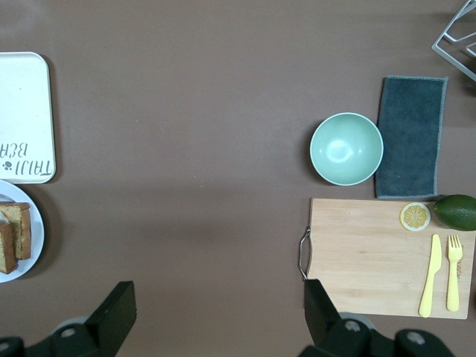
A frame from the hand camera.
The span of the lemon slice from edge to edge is 6 centimetres.
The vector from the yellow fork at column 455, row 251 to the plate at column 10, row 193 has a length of 90 centimetres.
